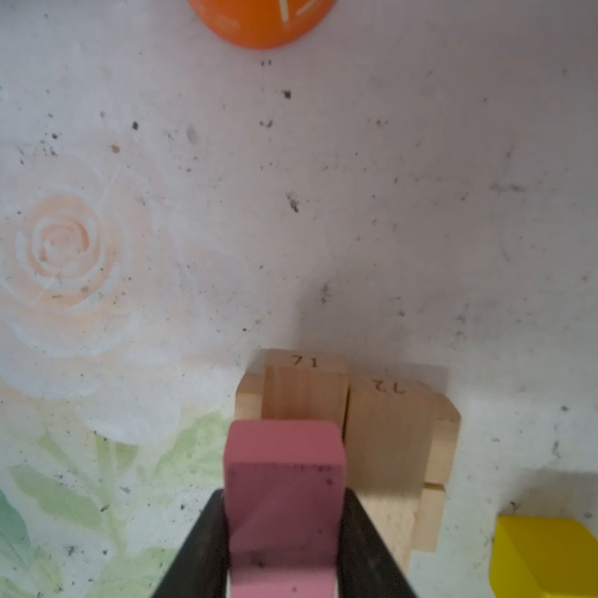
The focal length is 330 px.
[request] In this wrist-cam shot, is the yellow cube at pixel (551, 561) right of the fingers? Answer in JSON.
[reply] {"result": true}
